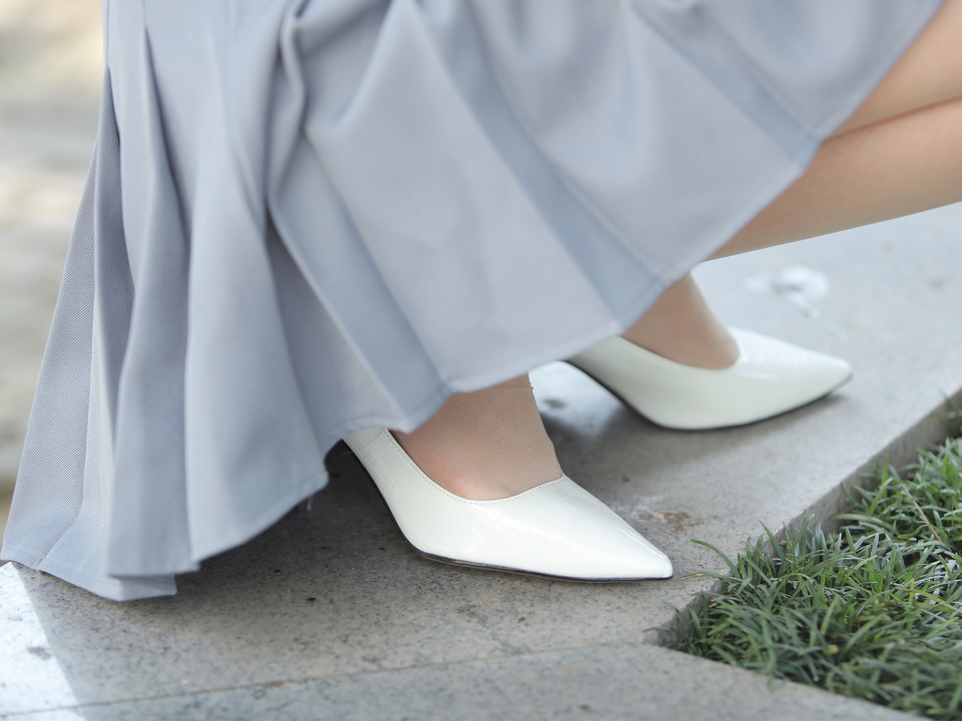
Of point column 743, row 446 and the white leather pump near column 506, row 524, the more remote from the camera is point column 743, row 446.
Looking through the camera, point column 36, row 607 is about seventy-seven centimetres away.
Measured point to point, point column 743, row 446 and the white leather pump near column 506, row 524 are twenty-four centimetres apart.
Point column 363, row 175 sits sixty-eight centimetres from the camera.
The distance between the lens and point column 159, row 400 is seventy centimetres.
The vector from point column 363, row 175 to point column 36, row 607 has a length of thirty-two centimetres.
